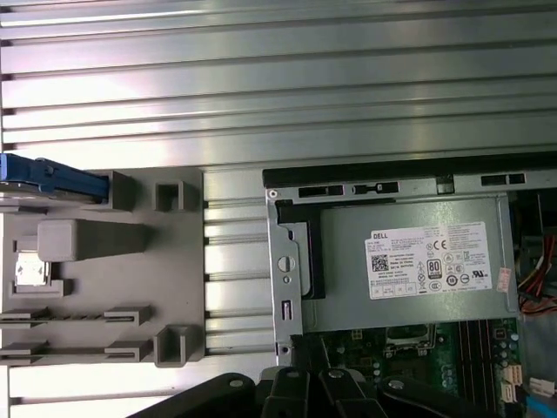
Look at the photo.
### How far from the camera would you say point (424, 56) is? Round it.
It's 15 in away.

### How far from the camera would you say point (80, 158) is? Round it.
It's 15 in away.

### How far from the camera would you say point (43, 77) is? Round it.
It's 15 in away.

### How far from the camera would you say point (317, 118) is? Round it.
It's 15 in away.

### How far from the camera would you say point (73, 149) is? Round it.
It's 15 in away.

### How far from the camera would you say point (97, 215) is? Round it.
It's 15 in away.

